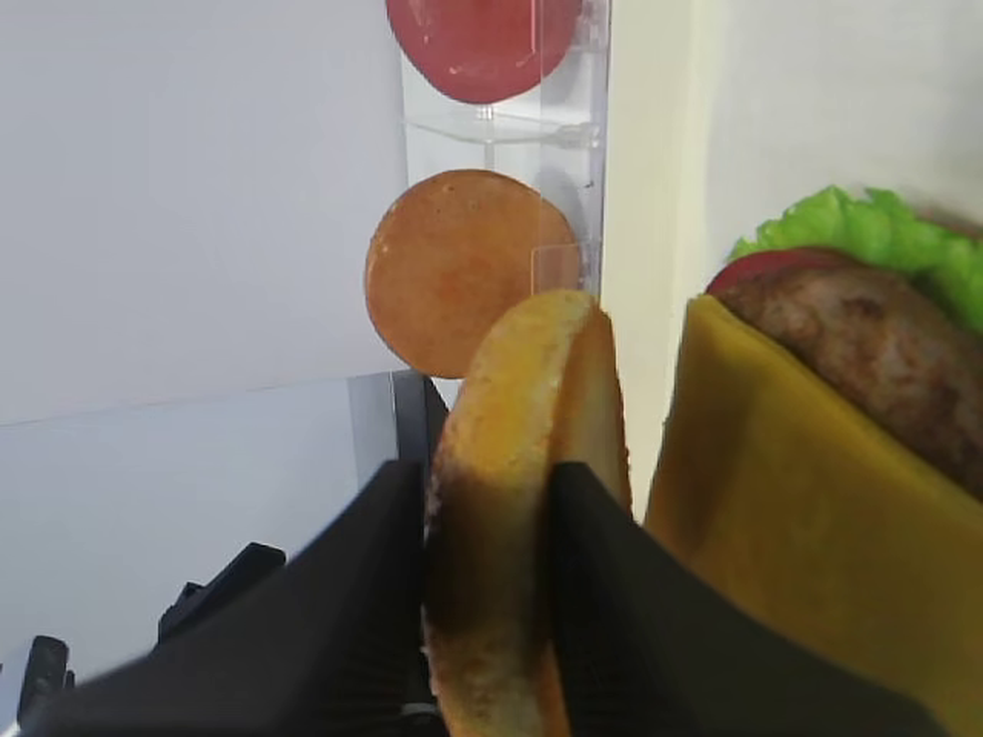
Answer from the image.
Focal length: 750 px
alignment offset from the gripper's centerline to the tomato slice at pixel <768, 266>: Right 6.0 cm and up 2.4 cm.
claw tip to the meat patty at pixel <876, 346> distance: 7.0 cm.
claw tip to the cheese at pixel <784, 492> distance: 6.3 cm.
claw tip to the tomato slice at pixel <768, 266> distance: 8.3 cm.
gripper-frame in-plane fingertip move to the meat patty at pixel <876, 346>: Right 6.5 cm and up 2.1 cm.
